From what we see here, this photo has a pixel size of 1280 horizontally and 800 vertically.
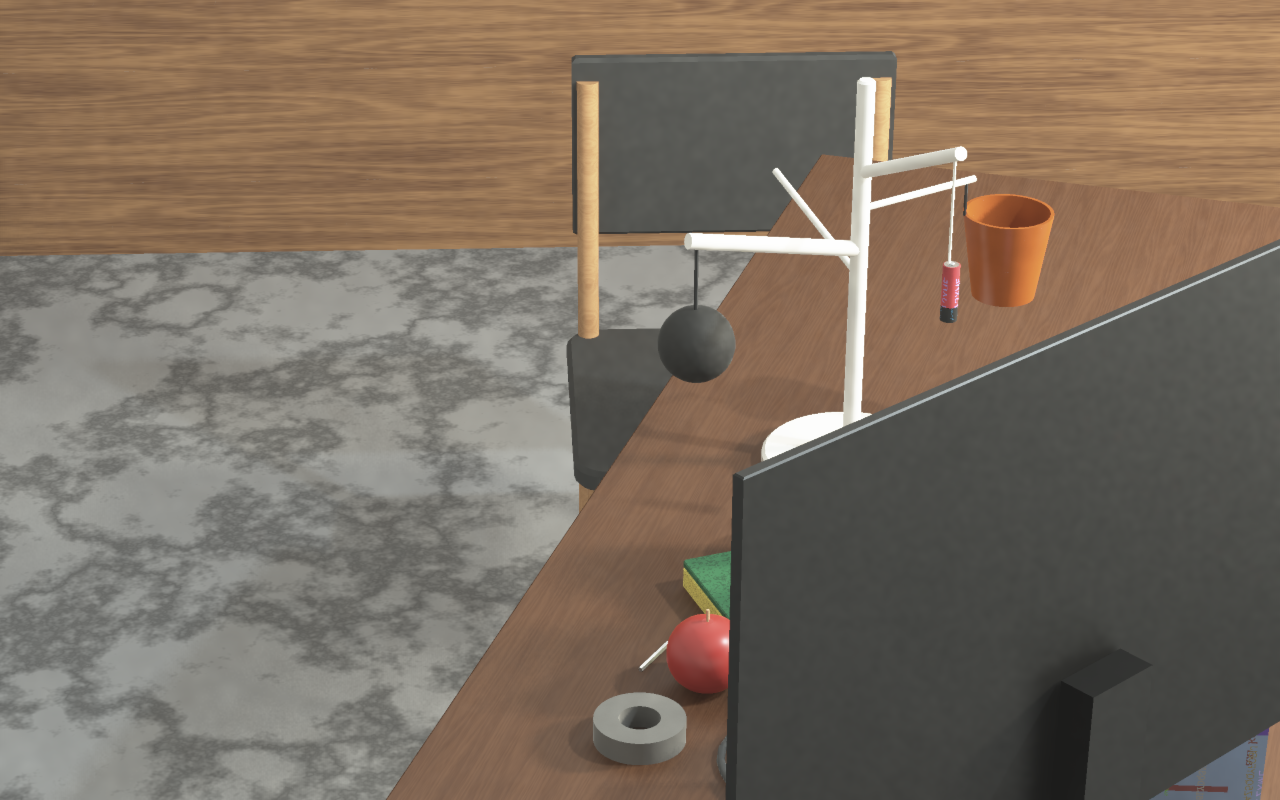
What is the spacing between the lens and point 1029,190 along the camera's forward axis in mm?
3086

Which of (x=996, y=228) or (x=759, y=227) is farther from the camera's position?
(x=759, y=227)

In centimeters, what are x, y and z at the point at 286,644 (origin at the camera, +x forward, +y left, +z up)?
(391.0, 49.6, -34.3)

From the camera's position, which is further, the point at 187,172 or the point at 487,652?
the point at 187,172

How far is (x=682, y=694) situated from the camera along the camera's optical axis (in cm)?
216.3

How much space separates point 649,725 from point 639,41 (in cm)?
300.6

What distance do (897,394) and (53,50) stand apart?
8.905 ft

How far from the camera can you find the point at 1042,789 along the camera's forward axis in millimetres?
1693

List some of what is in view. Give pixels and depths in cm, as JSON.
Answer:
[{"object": "battery", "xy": [949, 292], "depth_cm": 227.7}, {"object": "cup", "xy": [1006, 247], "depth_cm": 242.7}]

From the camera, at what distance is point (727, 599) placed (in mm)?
2242

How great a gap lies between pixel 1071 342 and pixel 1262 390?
8.32 inches

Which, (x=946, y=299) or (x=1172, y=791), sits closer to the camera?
(x=1172, y=791)

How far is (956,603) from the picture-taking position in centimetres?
156.4

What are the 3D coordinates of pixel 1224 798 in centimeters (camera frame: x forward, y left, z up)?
(199.9, -41.9, -28.6)

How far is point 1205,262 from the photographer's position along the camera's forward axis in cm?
291.1

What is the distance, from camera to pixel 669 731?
208.2 centimetres

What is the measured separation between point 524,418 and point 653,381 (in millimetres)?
940

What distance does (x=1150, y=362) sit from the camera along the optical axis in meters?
1.613
